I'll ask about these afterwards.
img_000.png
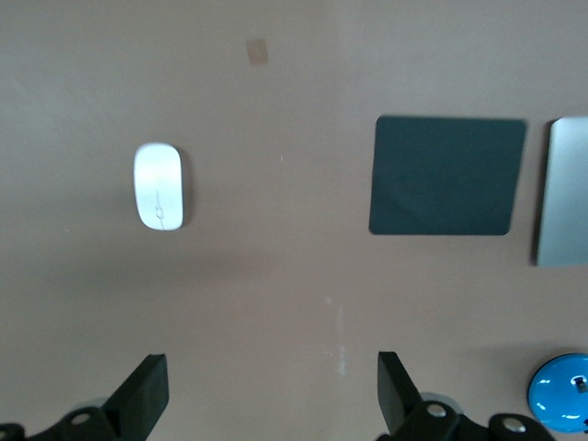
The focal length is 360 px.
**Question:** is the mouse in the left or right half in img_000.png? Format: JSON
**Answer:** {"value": "left"}

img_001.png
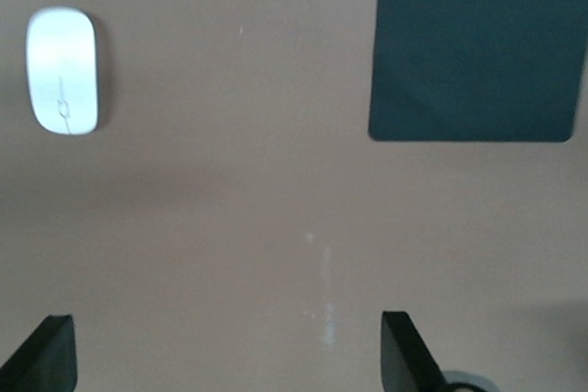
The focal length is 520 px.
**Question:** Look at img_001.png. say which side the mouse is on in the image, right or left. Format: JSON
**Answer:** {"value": "left"}

